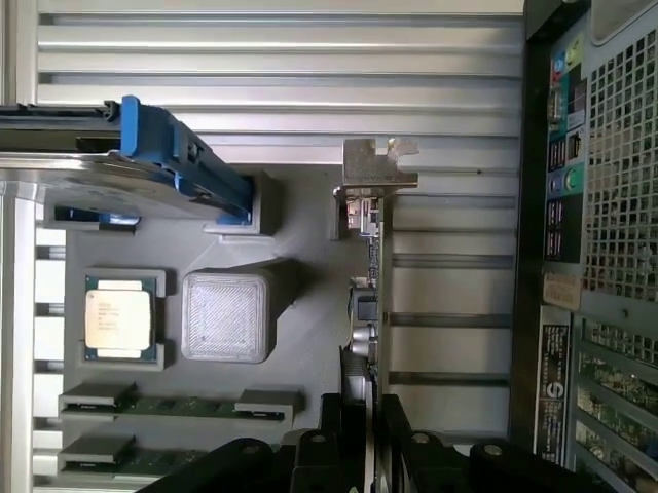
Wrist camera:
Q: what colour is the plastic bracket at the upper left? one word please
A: blue
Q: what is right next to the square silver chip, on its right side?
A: a raised grey block with rounded corners is just to the right of the chip.
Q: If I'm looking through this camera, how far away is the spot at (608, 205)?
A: ~185 millimetres
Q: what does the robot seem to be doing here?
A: it seems to be handling a computer expansion card with its gripper.
